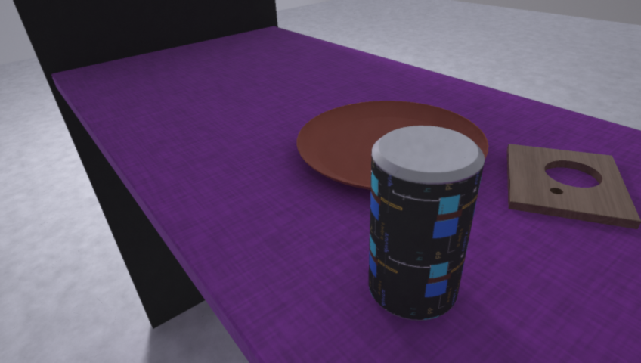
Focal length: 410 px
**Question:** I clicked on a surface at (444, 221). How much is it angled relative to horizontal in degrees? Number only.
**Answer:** 90

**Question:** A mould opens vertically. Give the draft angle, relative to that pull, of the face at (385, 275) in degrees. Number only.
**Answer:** 0

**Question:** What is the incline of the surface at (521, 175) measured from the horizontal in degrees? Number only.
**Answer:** 0

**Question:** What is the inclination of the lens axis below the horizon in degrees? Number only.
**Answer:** 33

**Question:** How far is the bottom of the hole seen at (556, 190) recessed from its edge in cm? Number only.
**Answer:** 0.6

